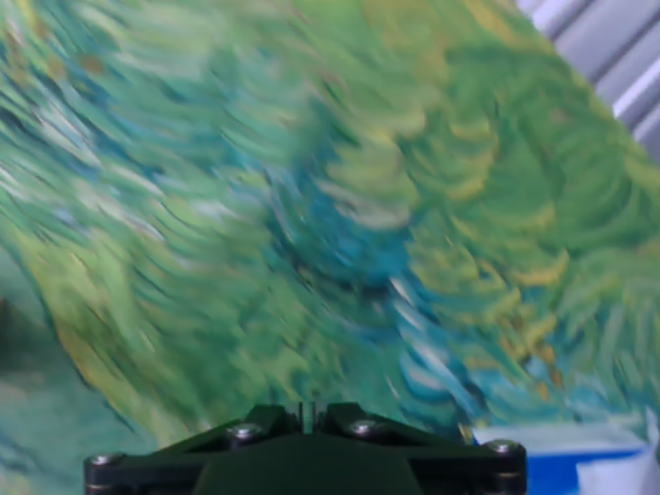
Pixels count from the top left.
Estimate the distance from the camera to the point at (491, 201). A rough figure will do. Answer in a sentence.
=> The point at (491, 201) has a depth from the camera of 0.35 m.
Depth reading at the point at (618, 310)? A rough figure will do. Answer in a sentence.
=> In this image, the depth of the point at (618, 310) is roughly 0.36 m.
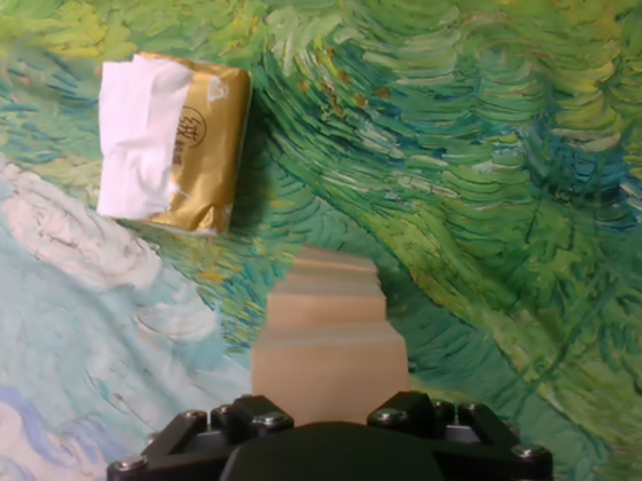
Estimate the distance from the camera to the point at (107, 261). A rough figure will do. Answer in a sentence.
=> The point at (107, 261) has a depth from the camera of 0.54 m.
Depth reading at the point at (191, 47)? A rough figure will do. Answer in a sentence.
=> In this image, the depth of the point at (191, 47) is roughly 0.53 m.
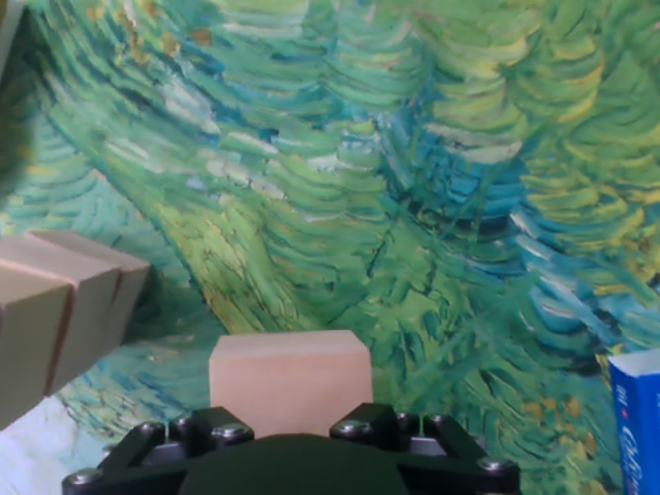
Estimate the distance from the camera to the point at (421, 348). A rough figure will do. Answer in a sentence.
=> The point at (421, 348) has a depth from the camera of 0.41 m.
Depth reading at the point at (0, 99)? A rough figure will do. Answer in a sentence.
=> In this image, the depth of the point at (0, 99) is roughly 0.40 m.
